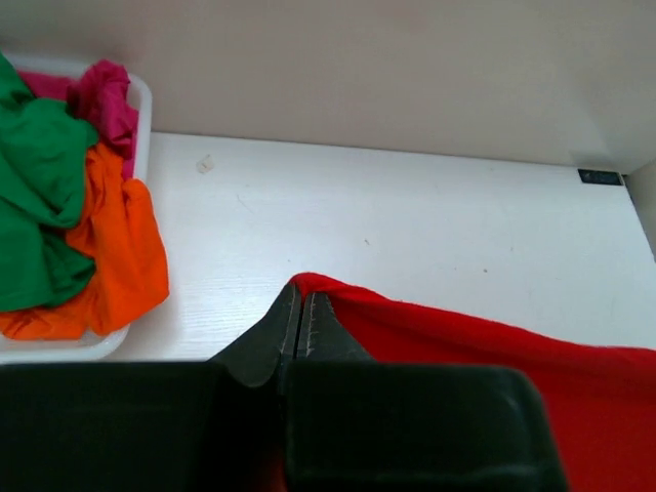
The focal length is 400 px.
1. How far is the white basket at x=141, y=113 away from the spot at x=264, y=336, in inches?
That's roughly 19 in.
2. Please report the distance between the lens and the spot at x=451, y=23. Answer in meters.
It's roughly 0.46 m from the lens.
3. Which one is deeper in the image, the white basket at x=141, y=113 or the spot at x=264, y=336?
The white basket at x=141, y=113 is farther.
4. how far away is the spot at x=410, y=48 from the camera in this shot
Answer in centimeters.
The depth is 49 cm.
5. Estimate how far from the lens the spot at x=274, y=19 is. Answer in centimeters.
I'd say 44 cm.
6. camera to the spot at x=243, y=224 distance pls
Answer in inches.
It's roughly 22 in from the lens.
